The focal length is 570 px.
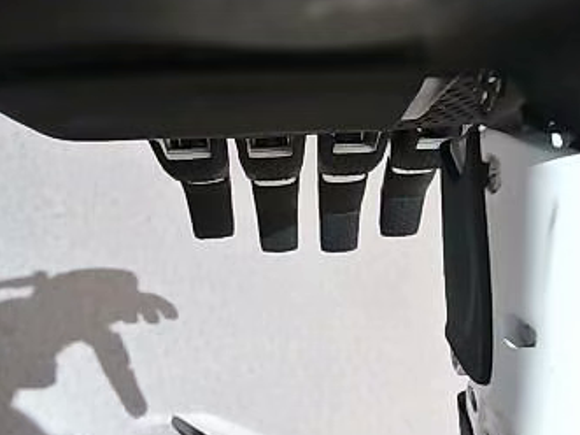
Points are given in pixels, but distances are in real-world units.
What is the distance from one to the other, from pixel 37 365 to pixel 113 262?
0.127m

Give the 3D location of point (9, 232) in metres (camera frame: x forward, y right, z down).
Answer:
(0.564, -0.275, 0.016)

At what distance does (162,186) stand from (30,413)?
0.275 m

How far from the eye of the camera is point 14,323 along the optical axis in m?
0.539

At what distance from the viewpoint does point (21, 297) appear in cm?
54.9

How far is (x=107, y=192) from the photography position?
62.4 cm

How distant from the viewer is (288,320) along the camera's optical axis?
68.0 centimetres

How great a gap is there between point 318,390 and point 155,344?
0.675 ft

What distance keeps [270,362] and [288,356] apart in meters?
0.025

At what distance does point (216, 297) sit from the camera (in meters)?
0.646

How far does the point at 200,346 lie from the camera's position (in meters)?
0.617

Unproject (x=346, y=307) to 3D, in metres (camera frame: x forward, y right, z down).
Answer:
(0.726, 0.072, 0.118)

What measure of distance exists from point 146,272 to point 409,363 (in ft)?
1.211

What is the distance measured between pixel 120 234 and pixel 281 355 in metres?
0.229

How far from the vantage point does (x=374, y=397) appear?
2.306ft

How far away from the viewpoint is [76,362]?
553mm

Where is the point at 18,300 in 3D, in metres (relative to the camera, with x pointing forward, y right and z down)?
(0.547, -0.262, 0.081)

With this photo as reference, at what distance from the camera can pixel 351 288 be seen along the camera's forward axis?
2.426ft
